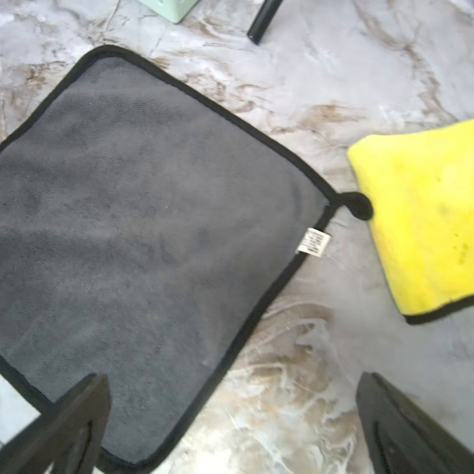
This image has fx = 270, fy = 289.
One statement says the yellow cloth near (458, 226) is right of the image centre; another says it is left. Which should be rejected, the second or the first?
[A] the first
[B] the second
B
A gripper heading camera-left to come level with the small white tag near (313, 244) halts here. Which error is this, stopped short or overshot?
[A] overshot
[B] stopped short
A
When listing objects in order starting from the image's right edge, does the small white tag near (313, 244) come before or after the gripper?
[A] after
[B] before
B
